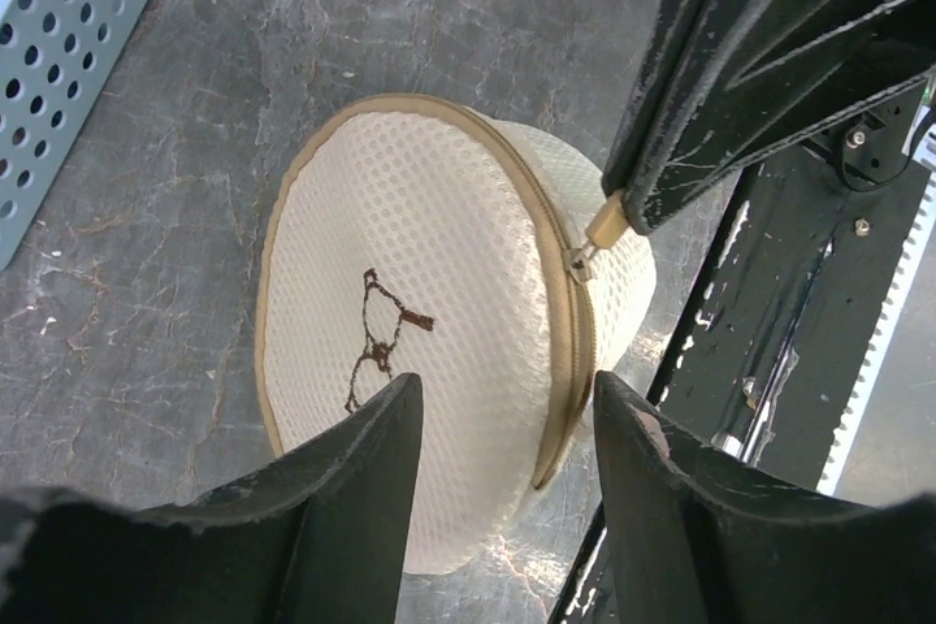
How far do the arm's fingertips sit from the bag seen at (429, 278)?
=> 39 mm.
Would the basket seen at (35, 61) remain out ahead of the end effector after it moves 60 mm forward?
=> Yep.
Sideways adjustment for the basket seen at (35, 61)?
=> Left 186 mm.
